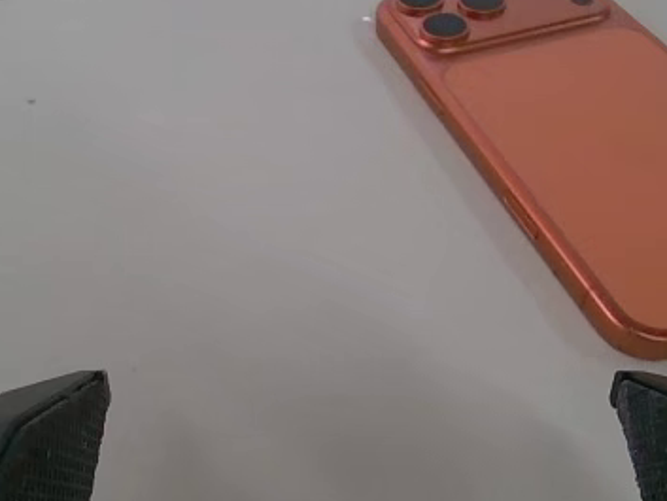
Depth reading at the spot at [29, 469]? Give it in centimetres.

About 7.0 cm.

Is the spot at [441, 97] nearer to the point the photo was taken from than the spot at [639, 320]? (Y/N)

N.

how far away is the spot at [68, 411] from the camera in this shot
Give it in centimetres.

About 8.5 cm.

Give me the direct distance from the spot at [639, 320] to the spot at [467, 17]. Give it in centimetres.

About 12.9 cm.

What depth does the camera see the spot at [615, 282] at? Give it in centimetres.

About 17.5 cm.

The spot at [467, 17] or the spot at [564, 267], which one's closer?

The spot at [564, 267].

